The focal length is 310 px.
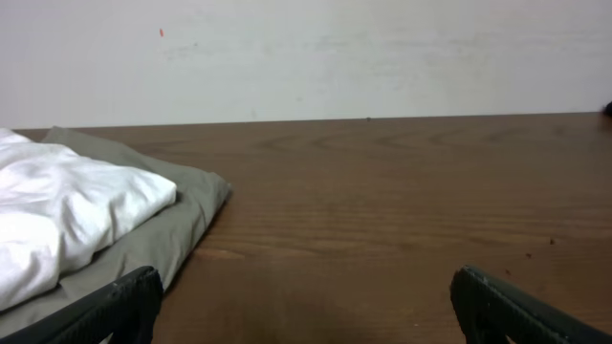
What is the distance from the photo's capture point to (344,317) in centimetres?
25.8

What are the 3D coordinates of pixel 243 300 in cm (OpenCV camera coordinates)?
(-5.8, 11.3, 27.3)

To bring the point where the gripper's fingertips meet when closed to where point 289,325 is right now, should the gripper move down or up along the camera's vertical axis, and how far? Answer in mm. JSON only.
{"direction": "down", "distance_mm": 91}

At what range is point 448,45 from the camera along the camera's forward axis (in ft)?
1.829

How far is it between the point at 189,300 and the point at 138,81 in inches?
17.54

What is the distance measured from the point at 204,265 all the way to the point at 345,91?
1.353ft

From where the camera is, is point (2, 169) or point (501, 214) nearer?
point (2, 169)

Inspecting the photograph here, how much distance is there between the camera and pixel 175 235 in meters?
0.291

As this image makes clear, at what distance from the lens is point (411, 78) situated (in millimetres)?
585

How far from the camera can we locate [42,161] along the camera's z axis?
29.2cm

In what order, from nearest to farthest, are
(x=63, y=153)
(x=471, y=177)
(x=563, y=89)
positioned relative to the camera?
(x=63, y=153)
(x=471, y=177)
(x=563, y=89)

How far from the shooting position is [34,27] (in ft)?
1.654

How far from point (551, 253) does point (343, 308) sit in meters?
0.226

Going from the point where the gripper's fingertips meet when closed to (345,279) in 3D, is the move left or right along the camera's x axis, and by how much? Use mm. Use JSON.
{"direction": "right", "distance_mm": 36}

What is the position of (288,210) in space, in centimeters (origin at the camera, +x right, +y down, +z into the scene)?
(-2.5, 4.6, 37.7)

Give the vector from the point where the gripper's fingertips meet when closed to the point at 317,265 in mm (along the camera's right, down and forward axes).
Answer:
(10, 58, 211)

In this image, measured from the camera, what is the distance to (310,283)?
0.287 meters

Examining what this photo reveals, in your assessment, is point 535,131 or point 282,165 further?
point 535,131

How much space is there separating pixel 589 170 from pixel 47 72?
0.891 meters

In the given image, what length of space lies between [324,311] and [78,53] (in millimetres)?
582

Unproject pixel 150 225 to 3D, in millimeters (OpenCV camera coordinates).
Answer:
(-146, 48, 285)

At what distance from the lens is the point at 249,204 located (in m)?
0.386

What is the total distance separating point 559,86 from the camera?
2.003 ft

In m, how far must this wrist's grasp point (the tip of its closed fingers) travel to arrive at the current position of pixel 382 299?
0.204

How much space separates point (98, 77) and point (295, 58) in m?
0.353

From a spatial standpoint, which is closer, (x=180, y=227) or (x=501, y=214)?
(x=180, y=227)

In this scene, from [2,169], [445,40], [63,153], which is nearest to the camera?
[2,169]
